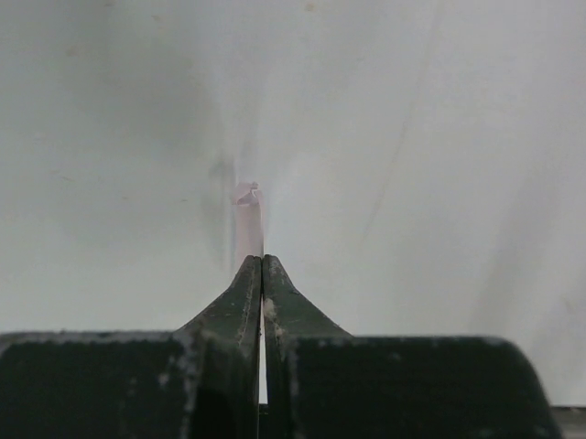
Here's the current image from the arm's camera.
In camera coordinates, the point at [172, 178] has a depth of 16 centimetres.
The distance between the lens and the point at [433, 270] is 21 centimetres.
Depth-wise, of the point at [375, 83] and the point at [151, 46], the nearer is the point at [151, 46].
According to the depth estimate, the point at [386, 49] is 16 centimetres from the camera.
